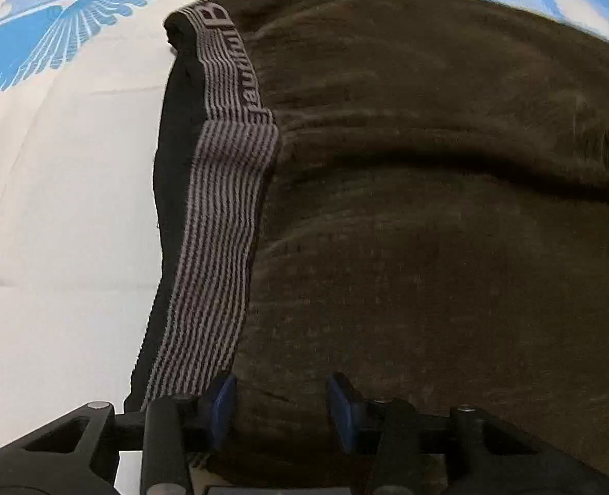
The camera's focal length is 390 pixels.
proximity winner the spot at pixel column 419, row 104 vs the striped grey-and-black waistband @ column 215, row 233: the striped grey-and-black waistband @ column 215, row 233
proximity winner the spot at pixel column 248, row 385 vs the spot at pixel column 427, row 188: the spot at pixel column 248, row 385
proximity winner the spot at pixel column 608, row 240 vs the spot at pixel column 91, row 99: the spot at pixel column 608, row 240
proximity winner the spot at pixel column 367, row 105 vs the spot at pixel column 65, row 35: the spot at pixel column 367, row 105
